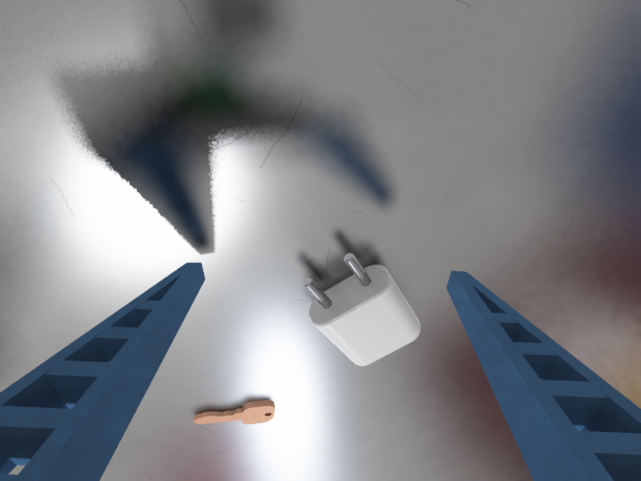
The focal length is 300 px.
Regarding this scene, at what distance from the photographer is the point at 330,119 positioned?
9.4 centimetres

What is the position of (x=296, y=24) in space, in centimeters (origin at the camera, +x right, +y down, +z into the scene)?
(-0.6, -5.6, 7.8)

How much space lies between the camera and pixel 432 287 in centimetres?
14.9

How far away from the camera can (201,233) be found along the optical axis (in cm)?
10.7

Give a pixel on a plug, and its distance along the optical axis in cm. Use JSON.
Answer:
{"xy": [363, 313], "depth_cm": 12.2}

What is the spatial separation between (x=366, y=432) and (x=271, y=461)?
75 mm

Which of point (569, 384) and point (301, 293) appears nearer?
point (569, 384)

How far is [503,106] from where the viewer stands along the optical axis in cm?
10.3

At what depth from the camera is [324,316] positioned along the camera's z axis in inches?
4.90

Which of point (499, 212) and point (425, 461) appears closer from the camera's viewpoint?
point (499, 212)

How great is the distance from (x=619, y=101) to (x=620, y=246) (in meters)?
0.09

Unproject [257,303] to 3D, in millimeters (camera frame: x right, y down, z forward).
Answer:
(-27, 27, 131)

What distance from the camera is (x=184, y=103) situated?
83mm

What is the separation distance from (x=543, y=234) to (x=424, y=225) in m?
0.07

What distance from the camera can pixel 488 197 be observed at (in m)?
0.12

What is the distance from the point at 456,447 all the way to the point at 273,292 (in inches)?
11.31

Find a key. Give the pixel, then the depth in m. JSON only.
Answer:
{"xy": [242, 414], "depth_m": 0.173}

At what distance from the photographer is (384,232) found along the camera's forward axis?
12.3cm

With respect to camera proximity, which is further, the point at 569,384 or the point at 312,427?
the point at 312,427
